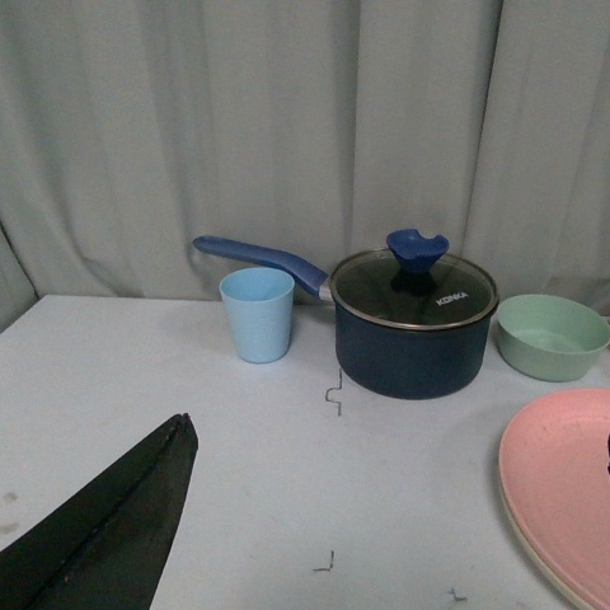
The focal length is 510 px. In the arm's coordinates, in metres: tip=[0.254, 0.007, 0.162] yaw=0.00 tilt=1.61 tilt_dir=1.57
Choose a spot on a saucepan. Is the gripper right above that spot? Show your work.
Saucepan: pixel (437, 295)
Spot straight below the gripper: below the picture
Gap right in the picture ~ 0.088 m
Gap up in the picture ~ 0.365 m
Picture right, in the arm's axes = (cos(yaw), sin(yaw)) = (cos(0.00), sin(0.00)) = (1.000, 0.000)
Picture up, in the arm's axes = (-sin(yaw), cos(yaw)) = (0.000, 1.000)
Move = gap right * picture right + gap up * picture up = 0.088 * (1.000, 0.000) + 0.365 * (0.000, 1.000) = (0.088, 0.365) m
Goal = tip + move = (0.254, 0.007) + (0.088, 0.365) = (0.342, 0.372) m
Length of the move = sqrt(0.088**2 + 0.365**2) = 0.375 m
Lined up (within 0.02 m)? 0.375 >= 0.02, so no
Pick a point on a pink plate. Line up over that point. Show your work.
Pink plate: pixel (553, 454)
Spot straight below the gripper: below the picture
Gap right in the picture ~ 0.178 m
Gap up in the picture ~ 0.243 m
Picture right, in the arm's axes = (cos(yaw), sin(yaw)) = (cos(0.00), sin(0.00)) = (1.000, 0.000)
Picture up, in the arm's axes = (-sin(yaw), cos(yaw)) = (0.000, 1.000)
Move = gap right * picture right + gap up * picture up = 0.178 * (1.000, 0.000) + 0.243 * (0.000, 1.000) = (0.178, 0.243) m
Goal = tip + move = (0.254, 0.007) + (0.178, 0.243) = (0.432, 0.250) m
Length of the move = sqrt(0.178**2 + 0.243**2) = 0.301 m
Lined up to begin with (within 0.02 m)? 0.301 >= 0.02, so no
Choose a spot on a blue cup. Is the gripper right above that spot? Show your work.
Blue cup: pixel (264, 320)
Spot straight below the gripper: below the picture
Gap right in the picture ~ -0.081 m
Gap up in the picture ~ 0.372 m
Picture right, in the arm's axes = (cos(yaw), sin(yaw)) = (cos(0.00), sin(0.00)) = (1.000, 0.000)
Picture up, in the arm's axes = (-sin(yaw), cos(yaw)) = (0.000, 1.000)
Move = gap right * picture right + gap up * picture up = -0.081 * (1.000, 0.000) + 0.372 * (0.000, 1.000) = (-0.081, 0.372) m
Goal = tip + move = (0.254, 0.007) + (-0.081, 0.372) = (0.173, 0.379) m
Length of the move = sqrt((-0.081)**2 + 0.372**2) = 0.381 m
Lined up (within 0.02 m)? 0.381 >= 0.02, so no
